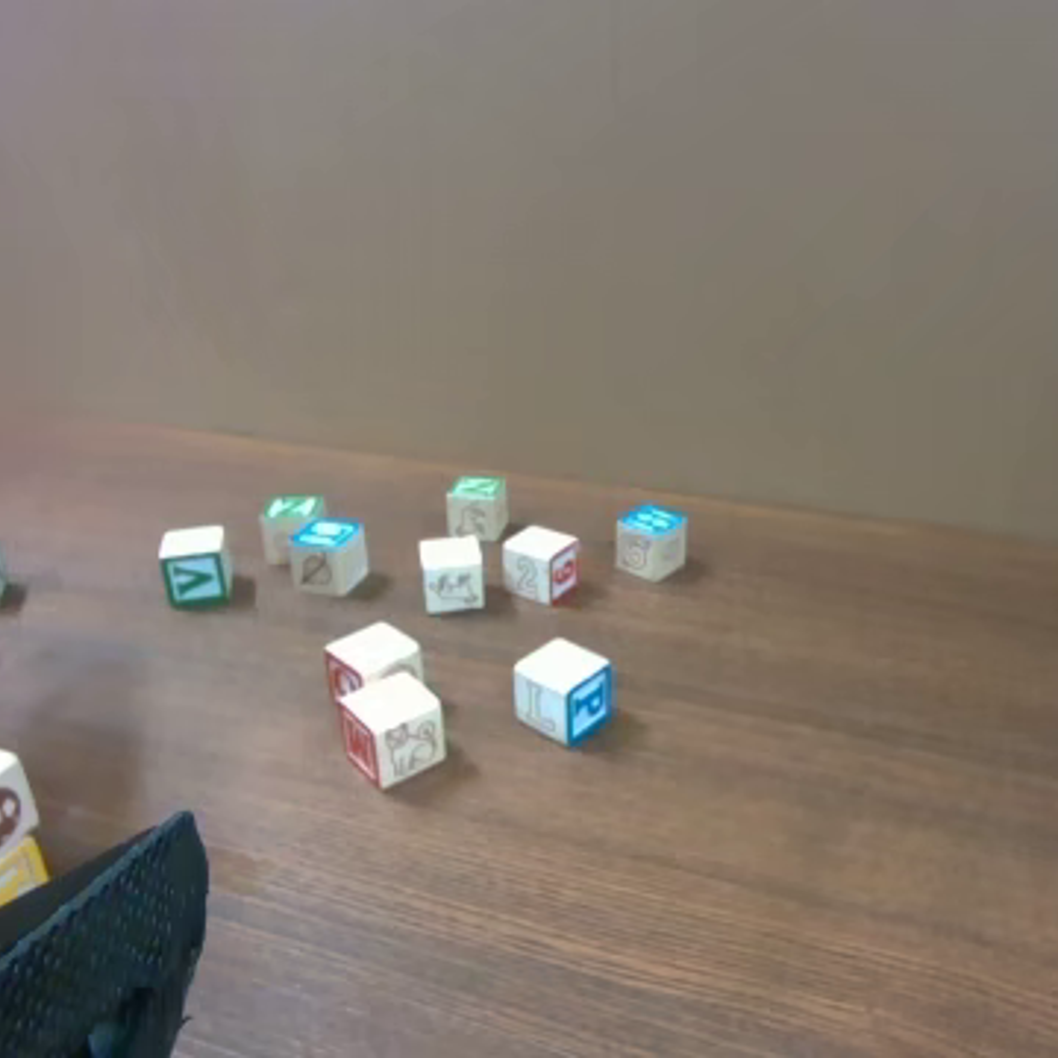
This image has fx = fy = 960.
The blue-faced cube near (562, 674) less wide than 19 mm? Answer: No
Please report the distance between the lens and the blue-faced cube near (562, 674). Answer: Approximately 39.9 cm
